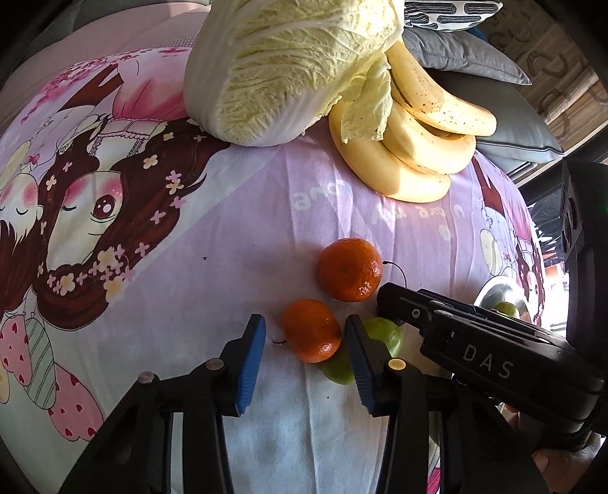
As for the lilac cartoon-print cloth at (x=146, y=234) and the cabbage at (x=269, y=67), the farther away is the lilac cartoon-print cloth.
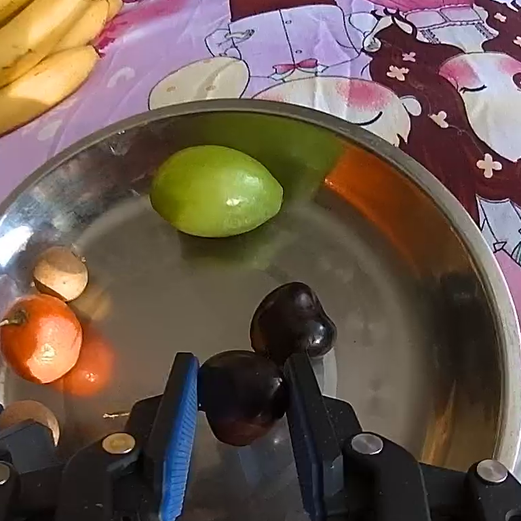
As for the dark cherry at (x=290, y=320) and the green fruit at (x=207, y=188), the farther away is the green fruit.
